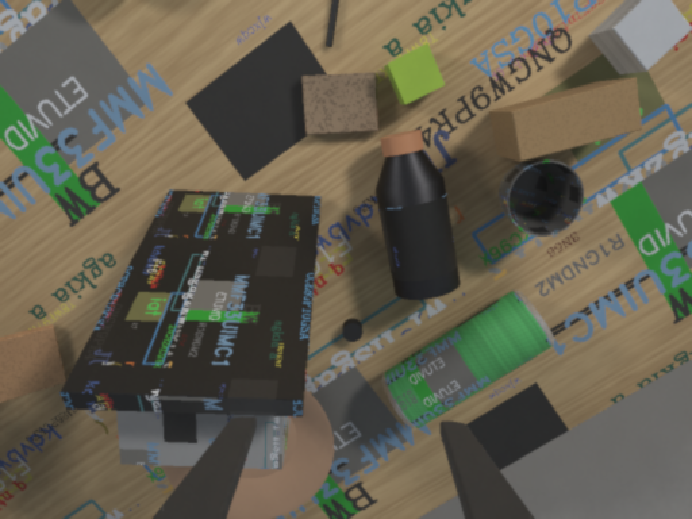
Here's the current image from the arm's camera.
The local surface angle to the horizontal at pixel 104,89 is 0°.
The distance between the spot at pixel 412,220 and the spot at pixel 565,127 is 11.9 cm.
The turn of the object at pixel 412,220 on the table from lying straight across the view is 78°.
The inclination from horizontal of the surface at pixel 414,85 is 0°.
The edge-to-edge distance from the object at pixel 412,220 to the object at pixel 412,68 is 2.0 cm.
